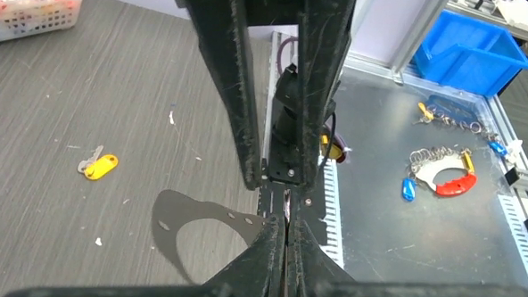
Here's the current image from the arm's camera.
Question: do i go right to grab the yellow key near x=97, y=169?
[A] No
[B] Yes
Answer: A

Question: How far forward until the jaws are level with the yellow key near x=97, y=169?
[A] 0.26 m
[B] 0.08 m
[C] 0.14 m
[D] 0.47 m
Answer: A

